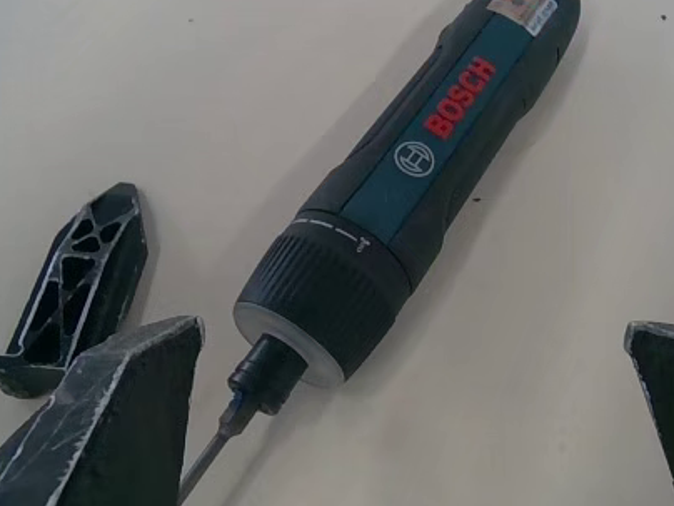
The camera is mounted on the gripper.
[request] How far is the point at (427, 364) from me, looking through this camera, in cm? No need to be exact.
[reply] About 17 centimetres from the camera.
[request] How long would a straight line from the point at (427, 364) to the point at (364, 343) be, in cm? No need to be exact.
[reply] approx 2 centimetres
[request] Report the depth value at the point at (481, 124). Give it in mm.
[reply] It's about 184 millimetres away.
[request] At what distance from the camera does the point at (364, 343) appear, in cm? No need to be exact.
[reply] That's 16 centimetres.
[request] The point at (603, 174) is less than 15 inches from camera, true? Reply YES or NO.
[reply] YES
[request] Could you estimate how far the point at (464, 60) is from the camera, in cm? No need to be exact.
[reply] The point at (464, 60) sits about 19 centimetres away.
